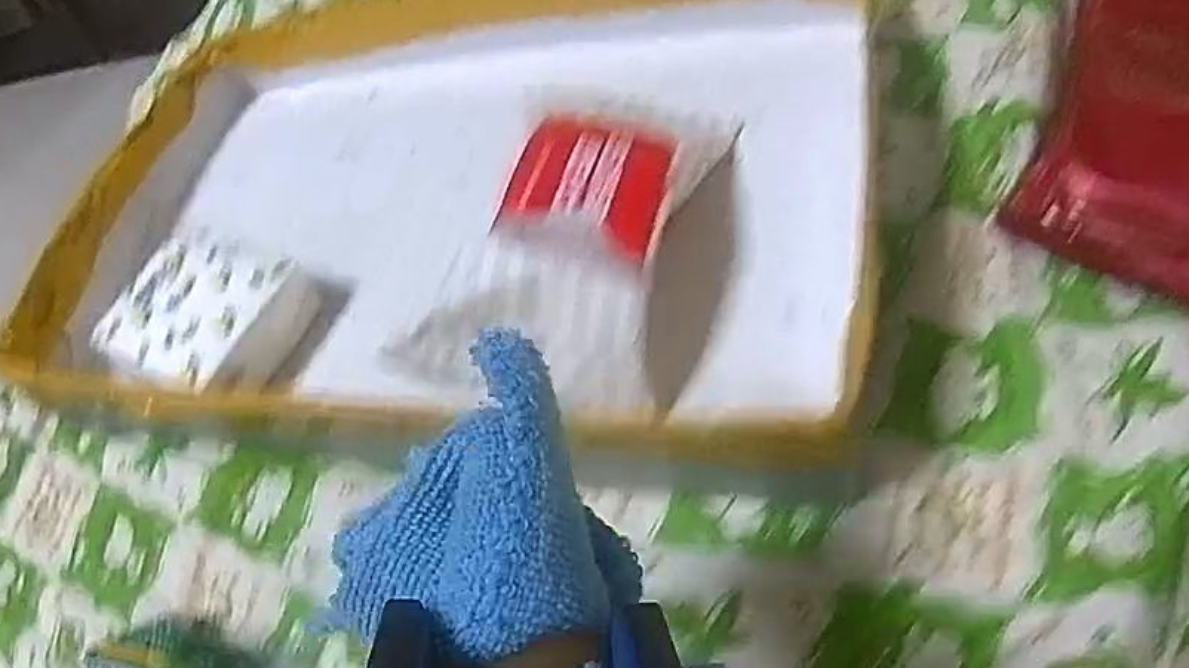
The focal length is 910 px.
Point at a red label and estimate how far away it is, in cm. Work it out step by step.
Position in the image: (596, 172)
Edges: (518, 160), (663, 204)
Span in pixels = sqrt((663 - 518)**2 + (204 - 160)**2) = 152 px
True span ~ 4.1 cm
Depth = focal length * true span / span in pixels = 910 * 4.1 / 152 = 24.5 cm
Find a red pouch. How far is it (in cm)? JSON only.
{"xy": [1139, 172], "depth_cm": 20.4}
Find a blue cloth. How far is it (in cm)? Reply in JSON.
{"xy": [489, 533], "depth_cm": 11.9}
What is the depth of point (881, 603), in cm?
19.2
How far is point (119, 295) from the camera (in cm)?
35.1
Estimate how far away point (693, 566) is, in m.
0.214
